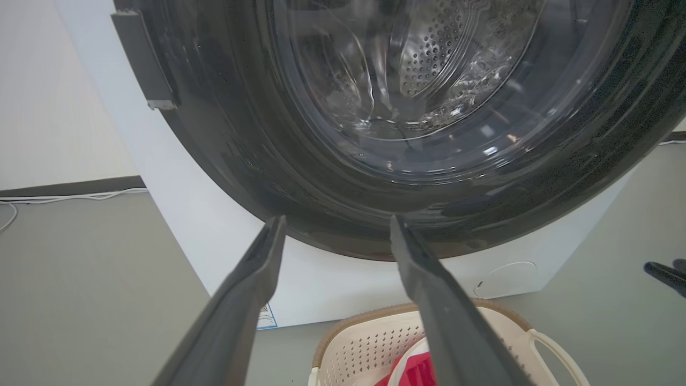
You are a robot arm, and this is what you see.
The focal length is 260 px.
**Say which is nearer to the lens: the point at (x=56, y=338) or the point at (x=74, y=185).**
Depth-wise, of the point at (x=56, y=338) and the point at (x=74, y=185), the nearer is the point at (x=56, y=338).

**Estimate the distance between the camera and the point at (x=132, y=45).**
The depth of the point at (x=132, y=45) is 0.17m.

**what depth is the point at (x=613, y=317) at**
Relative to the camera, the point at (x=613, y=317) sits at a depth of 0.51m.

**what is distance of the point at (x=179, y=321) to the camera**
The point at (x=179, y=321) is at a depth of 0.53m.

